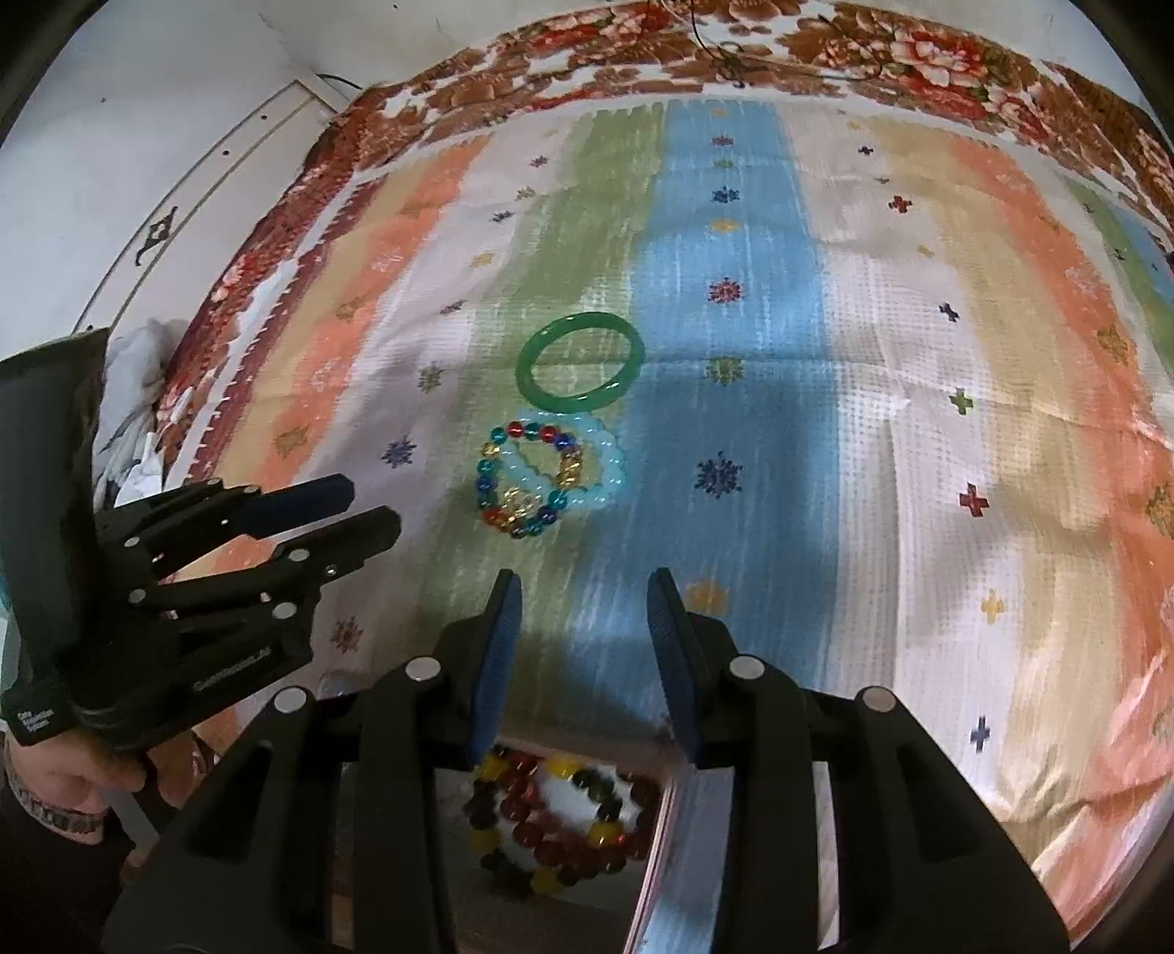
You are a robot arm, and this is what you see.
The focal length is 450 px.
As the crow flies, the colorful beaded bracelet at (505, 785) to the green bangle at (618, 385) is 21.0 centimeters.
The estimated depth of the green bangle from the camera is 24.0 centimeters.
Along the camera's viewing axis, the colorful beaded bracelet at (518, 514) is 22.9 centimeters out.
